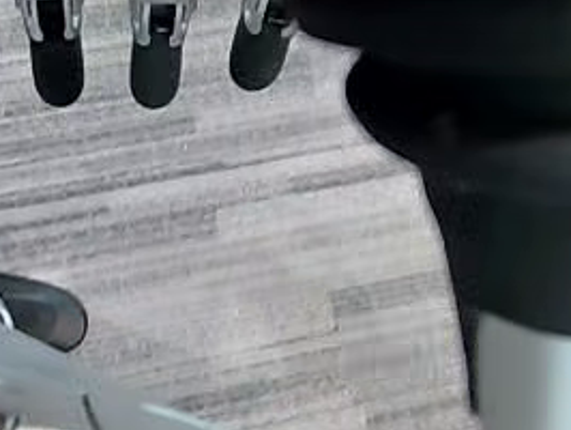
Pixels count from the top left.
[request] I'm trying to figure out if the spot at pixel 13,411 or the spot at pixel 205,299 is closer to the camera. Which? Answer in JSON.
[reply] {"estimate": "spot at pixel 13,411"}
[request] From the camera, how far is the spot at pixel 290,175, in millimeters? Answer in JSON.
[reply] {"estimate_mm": 623}
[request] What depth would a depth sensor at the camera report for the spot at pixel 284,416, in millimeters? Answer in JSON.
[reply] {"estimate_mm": 610}
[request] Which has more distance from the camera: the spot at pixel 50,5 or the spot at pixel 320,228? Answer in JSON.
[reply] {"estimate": "spot at pixel 320,228"}
